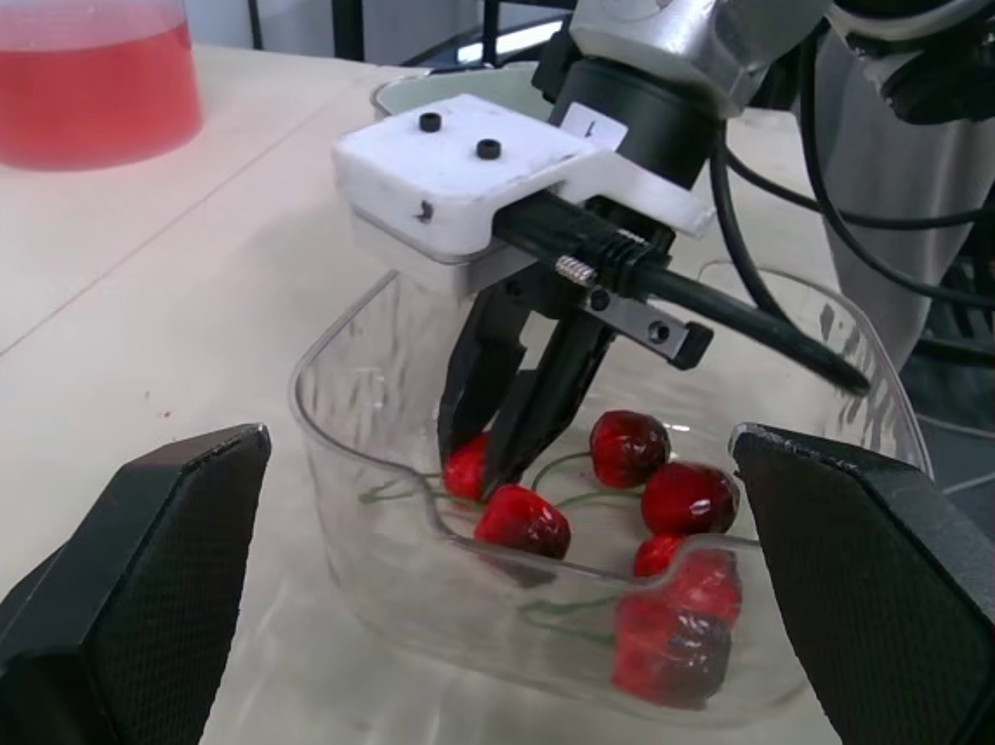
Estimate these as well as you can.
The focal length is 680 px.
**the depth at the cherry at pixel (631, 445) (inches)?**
about 9.6 in

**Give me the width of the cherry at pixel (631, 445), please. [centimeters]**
about 2.8 cm

